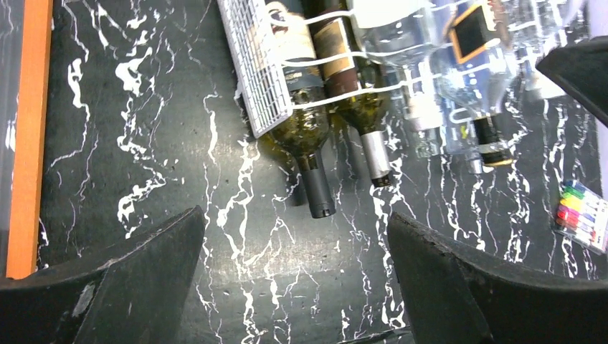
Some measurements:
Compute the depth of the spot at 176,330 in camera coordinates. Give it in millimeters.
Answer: Roughly 114 mm.
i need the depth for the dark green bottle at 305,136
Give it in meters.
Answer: Maybe 0.343 m.
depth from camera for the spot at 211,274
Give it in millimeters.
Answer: It's 371 mm away.
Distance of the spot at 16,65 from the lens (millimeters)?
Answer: It's roughly 314 mm from the lens.
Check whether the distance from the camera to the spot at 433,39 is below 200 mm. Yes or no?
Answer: No.
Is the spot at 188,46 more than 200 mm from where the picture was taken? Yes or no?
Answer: Yes.
